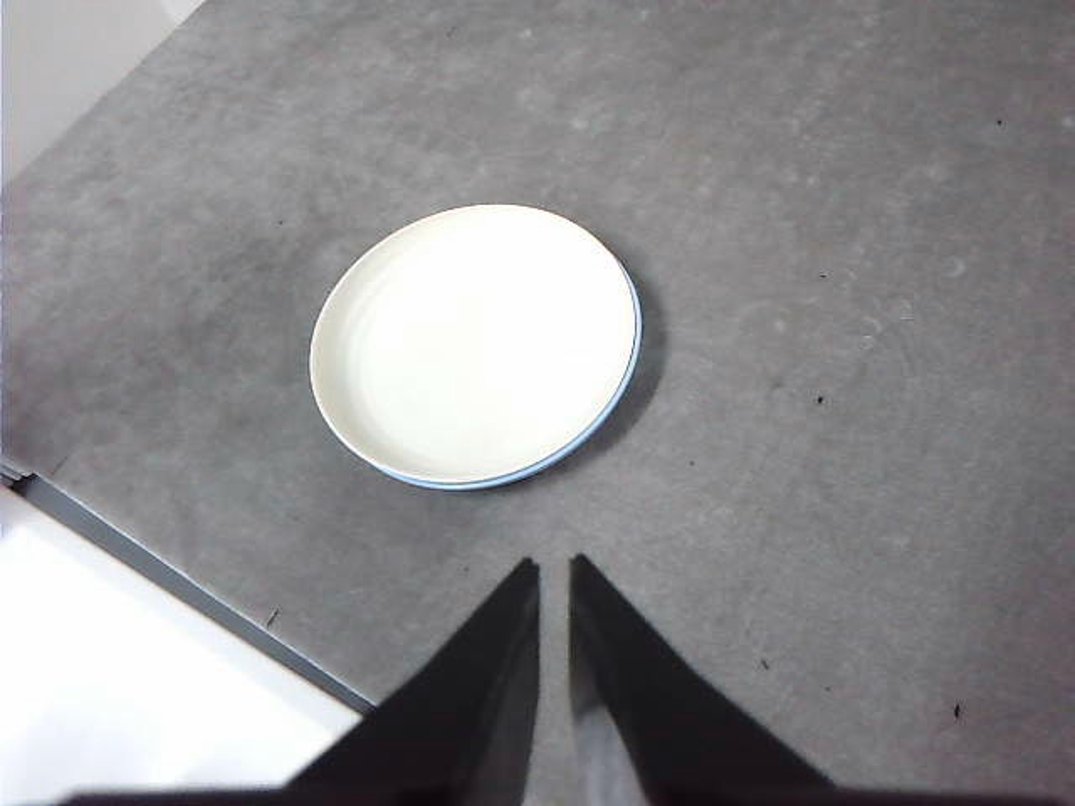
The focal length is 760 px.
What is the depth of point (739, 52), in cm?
58.4
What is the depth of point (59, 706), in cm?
43.0
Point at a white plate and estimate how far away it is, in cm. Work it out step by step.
Pixel: (479, 336)
Edge pixels: (339, 437), (612, 255)
Size in pixels = √((612 − 339)² + (437 − 255)²) = 328 px
Physical size ≈ 19.9 cm
Distance = focal length × physical size ÷ size in pixels = 760 × 19.9 ÷ 328 = 46.1 cm
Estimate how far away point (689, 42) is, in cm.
60.4
